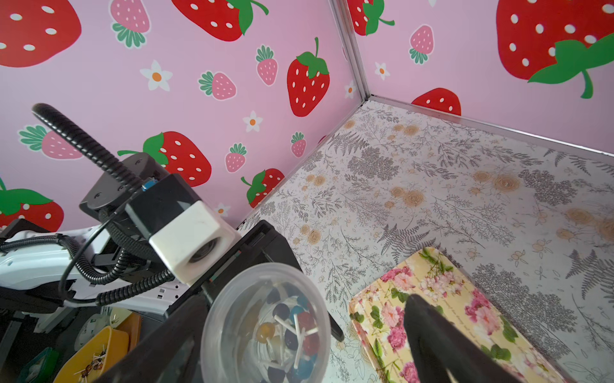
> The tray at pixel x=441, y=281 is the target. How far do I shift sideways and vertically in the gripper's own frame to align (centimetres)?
Move the gripper 25.5 centimetres right and 23.7 centimetres down.
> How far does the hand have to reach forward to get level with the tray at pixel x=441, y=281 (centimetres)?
22.4 centimetres more.
